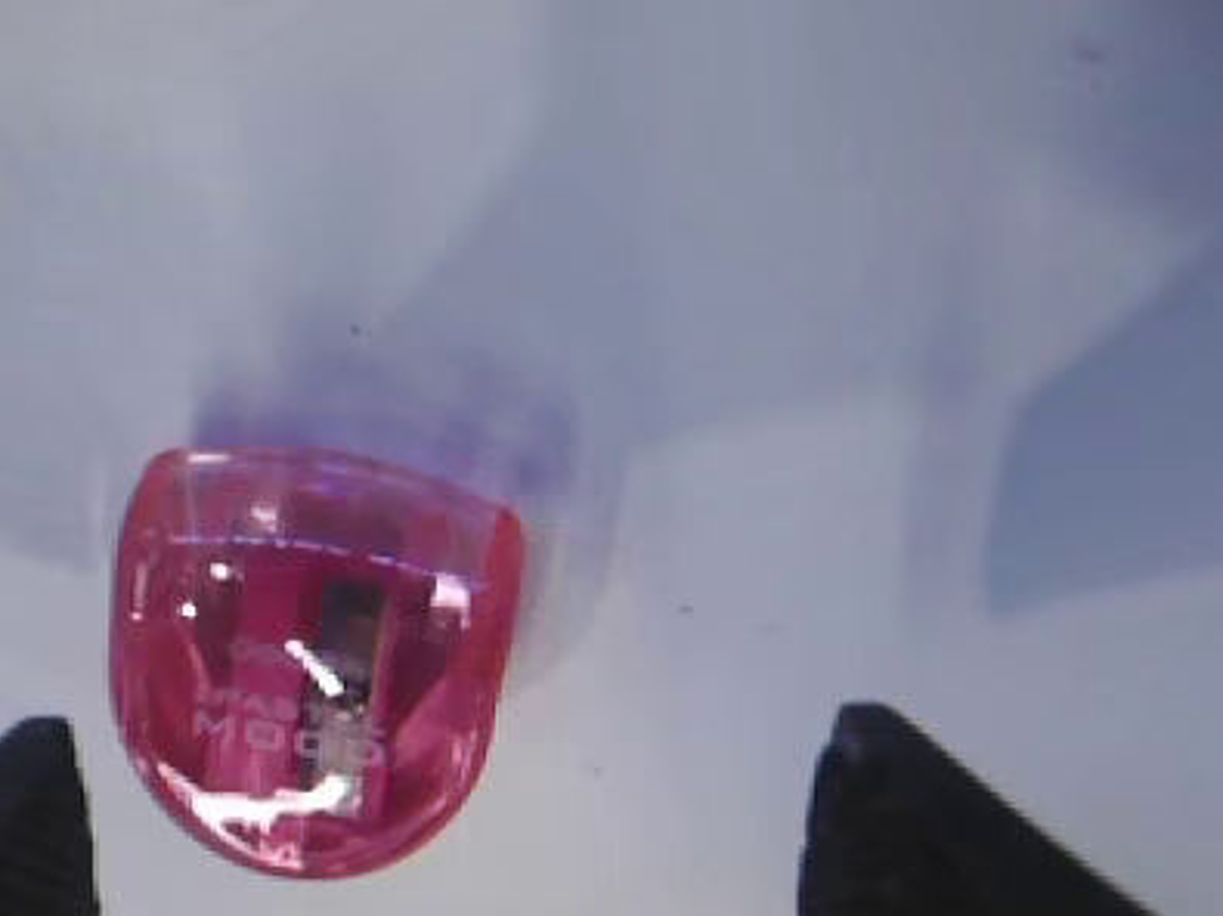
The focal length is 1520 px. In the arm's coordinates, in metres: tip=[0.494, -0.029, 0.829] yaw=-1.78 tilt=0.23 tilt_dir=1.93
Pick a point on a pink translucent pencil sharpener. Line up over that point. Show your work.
Pink translucent pencil sharpener: pixel (311, 626)
Where the gripper would land: (474, 608)
Offset right in the picture ≈ -0.015 m
Offset up in the picture ≈ -0.002 m
Picture right, in the arm's axes = (cos(yaw), sin(yaw)) = (cos(-1.78), sin(-1.78)) = (-0.208, -0.978)
Picture up, in the arm's axes = (-sin(yaw), cos(yaw)) = (0.978, -0.208)
Move = offset right * picture right + offset up * picture up = -0.015 * (-0.208, -0.978) + (-0.002) * (0.978, -0.208) = (0.001, 0.015) m
Goal = tip + move = (0.494, -0.029) + (0.001, 0.015) = (0.495, -0.014) m
Length of the move = sqrt(0.001^2 + 0.015^2) = 0.015 m
Lined up already (within 0.02 m)? 0.015 < 0.02, so yes
